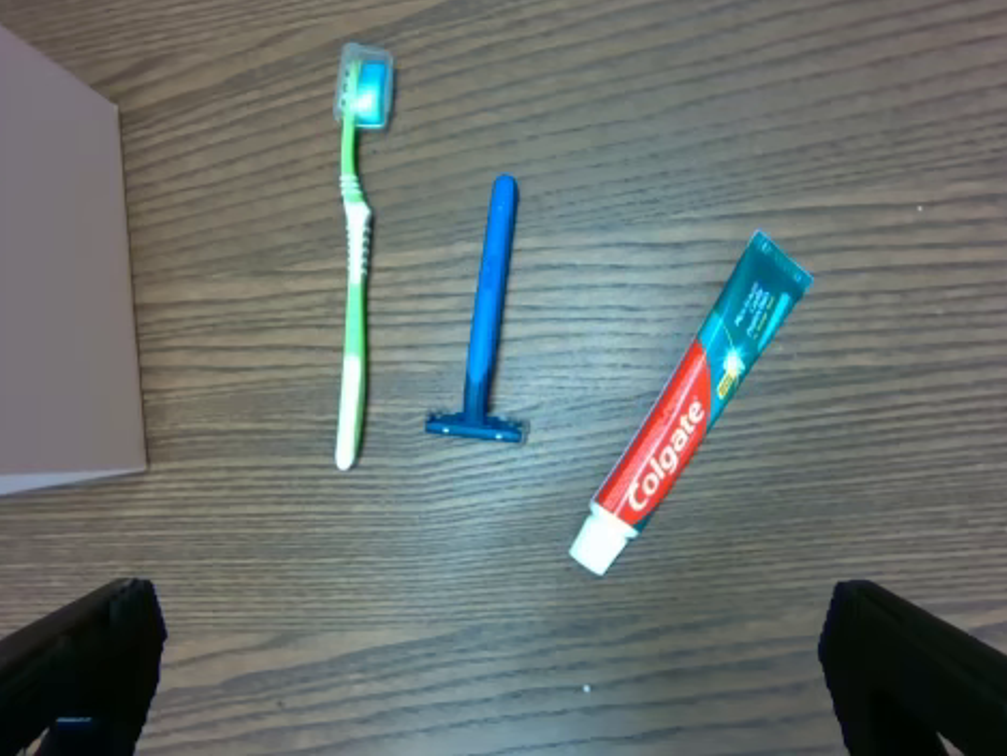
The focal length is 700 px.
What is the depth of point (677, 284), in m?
0.290
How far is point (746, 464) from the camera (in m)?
0.277
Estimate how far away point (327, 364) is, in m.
0.314
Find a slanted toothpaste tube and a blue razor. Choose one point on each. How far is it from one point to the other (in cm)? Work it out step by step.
Slanted toothpaste tube: at (767, 284), depth: about 27.3 cm
Blue razor: at (471, 424), depth: about 29.0 cm
Gap in the image plane: about 12.9 cm
Depth gap = 29.0 - 27.3 = 1.7 cm
Straight-line distance = sqrt(gap in the image plane^2 + depth gap^2) = sqrt(12.9^2 + 1.7^2) = 13.0 cm
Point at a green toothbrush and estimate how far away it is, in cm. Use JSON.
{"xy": [366, 61], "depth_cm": 31.7}
